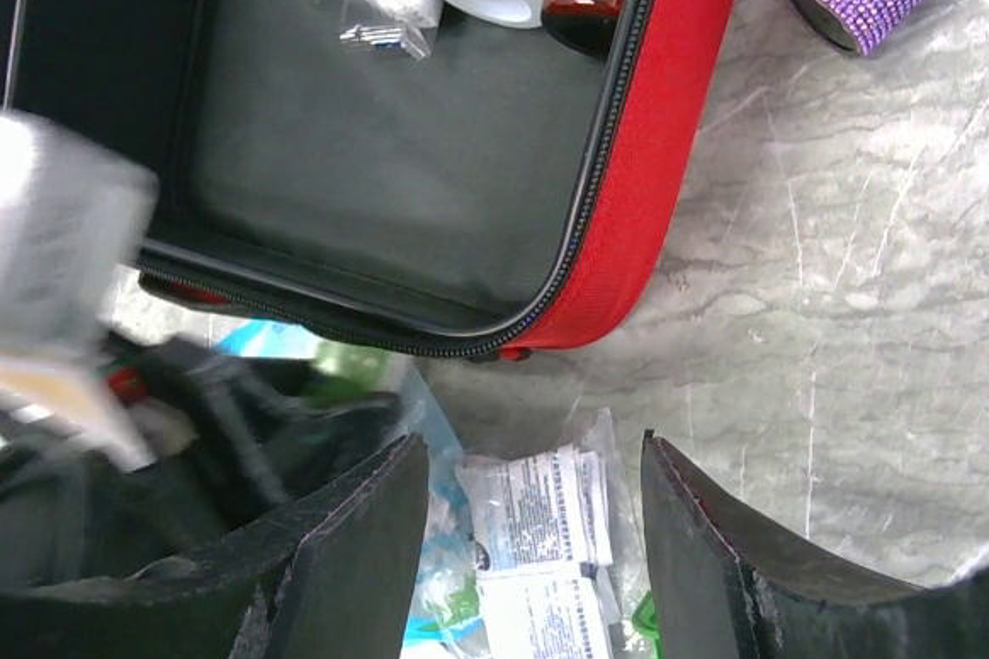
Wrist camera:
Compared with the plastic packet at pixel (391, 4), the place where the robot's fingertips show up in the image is lower.
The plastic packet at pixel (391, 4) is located 191 mm from the end effector's fingertips.
